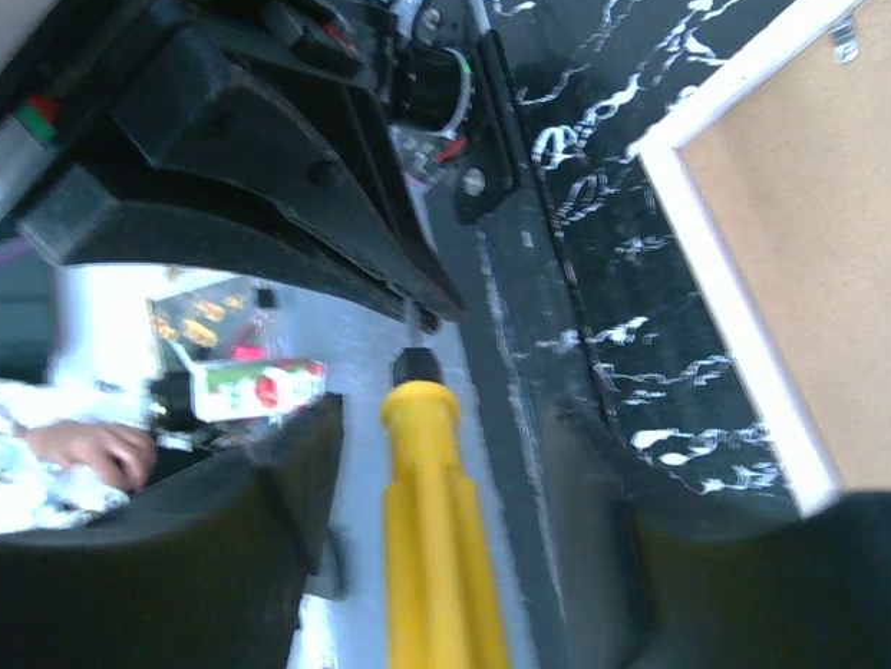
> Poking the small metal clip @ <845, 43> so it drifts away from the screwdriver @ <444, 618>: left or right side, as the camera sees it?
left
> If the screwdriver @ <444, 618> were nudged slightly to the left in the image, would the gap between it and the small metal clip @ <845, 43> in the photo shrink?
no
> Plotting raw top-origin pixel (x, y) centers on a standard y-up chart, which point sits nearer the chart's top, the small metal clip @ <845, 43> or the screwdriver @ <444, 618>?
the screwdriver
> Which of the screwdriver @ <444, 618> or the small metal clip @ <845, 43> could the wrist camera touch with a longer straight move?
the small metal clip
